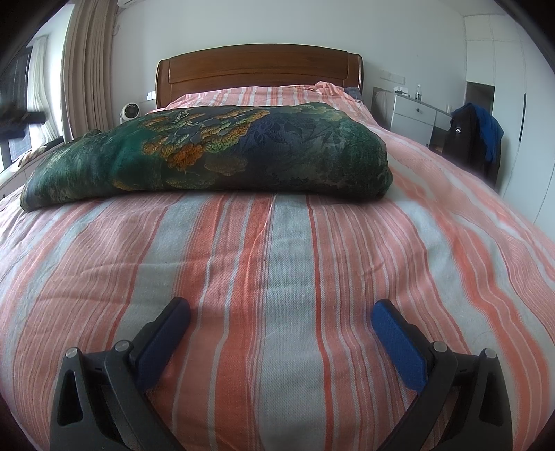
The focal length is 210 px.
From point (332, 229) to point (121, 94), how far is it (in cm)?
266.6

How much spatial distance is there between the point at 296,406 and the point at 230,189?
0.154 meters

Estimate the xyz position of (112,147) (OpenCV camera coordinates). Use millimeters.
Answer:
(-154, -84, 142)

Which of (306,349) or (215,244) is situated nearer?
(306,349)

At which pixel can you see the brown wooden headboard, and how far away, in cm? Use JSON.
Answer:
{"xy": [257, 69], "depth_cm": 132.2}

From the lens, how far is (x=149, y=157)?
0.476ft

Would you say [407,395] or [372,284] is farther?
[372,284]

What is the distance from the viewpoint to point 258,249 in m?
0.121

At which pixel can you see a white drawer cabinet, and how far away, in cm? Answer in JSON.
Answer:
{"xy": [415, 116], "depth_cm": 122.3}

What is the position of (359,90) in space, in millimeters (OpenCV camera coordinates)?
(690, -1237, 1397)

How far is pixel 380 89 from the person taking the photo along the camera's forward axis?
1.441 m

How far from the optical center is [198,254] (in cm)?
11.6

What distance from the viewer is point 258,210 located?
0.489 ft

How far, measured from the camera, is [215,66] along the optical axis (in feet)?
4.274

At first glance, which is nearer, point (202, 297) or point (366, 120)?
point (202, 297)

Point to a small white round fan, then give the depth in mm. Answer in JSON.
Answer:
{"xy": [129, 111], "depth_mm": 1454}

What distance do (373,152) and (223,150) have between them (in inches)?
4.63

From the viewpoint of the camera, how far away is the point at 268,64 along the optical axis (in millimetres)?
1305

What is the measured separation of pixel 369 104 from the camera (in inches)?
61.86

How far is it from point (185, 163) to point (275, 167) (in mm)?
70
